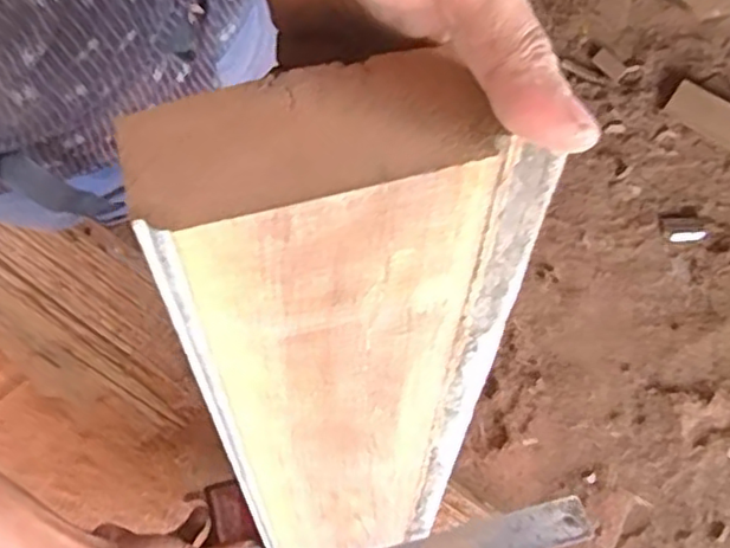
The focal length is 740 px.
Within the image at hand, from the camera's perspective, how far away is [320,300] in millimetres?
243

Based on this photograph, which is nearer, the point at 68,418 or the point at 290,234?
the point at 290,234

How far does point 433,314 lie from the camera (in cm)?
27.5

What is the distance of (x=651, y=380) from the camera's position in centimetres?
128.9

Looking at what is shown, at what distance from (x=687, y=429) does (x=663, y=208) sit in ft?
1.31

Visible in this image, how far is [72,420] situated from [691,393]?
1.04 meters

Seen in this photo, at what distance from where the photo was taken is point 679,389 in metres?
1.28

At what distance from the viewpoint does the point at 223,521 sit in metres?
0.59

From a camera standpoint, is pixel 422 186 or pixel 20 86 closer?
pixel 422 186

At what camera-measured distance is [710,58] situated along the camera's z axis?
137.6cm

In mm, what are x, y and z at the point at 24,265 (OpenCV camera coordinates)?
(-321, -8, 682)

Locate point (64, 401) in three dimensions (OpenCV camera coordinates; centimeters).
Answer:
(-27.3, 11.6, 65.9)

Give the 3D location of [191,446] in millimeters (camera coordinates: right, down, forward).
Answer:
(-157, 156, 657)

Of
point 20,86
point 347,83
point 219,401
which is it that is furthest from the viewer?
point 20,86

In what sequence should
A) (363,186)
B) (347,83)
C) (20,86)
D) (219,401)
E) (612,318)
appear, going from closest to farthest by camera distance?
(363,186), (347,83), (219,401), (20,86), (612,318)

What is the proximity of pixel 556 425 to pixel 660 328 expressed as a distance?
0.25m

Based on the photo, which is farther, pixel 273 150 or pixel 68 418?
pixel 68 418

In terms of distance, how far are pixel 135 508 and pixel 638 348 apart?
0.95 meters

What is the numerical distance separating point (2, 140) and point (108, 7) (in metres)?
0.12

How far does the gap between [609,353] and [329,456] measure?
103.4 cm

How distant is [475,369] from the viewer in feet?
1.13

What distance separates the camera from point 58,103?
39.8 centimetres

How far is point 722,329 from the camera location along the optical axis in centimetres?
131.0
